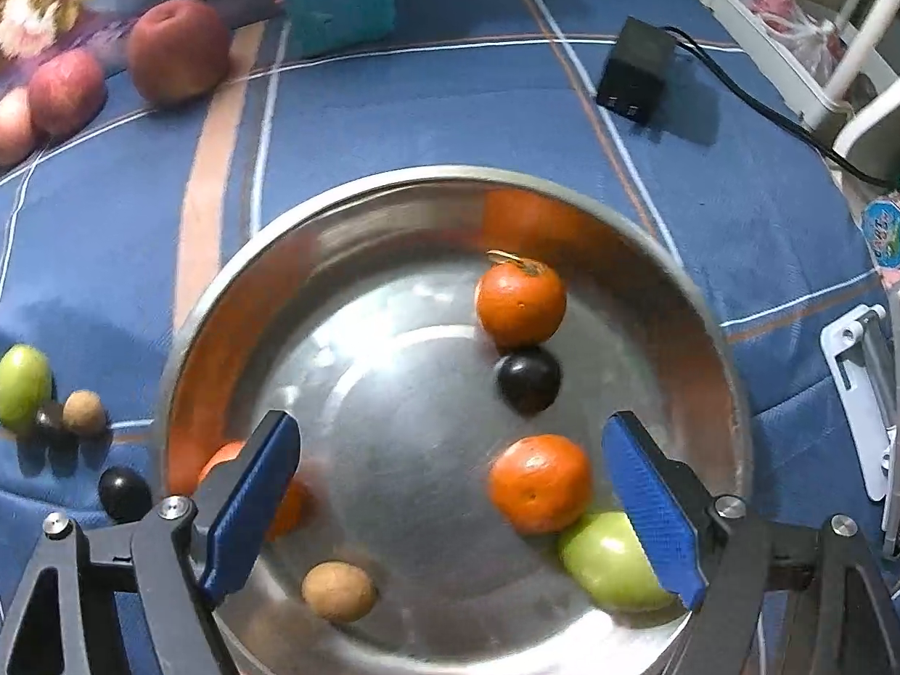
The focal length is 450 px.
To fit around the dark plum at column 528, row 379, the fingers should spread 2.6 cm.
The brown fruit at column 340, row 590 sits 13.2 cm from the camera.
The actual distance between the brown fruit at column 340, row 590 and the metal bowl at column 275, row 263 is close to 13.3 cm.
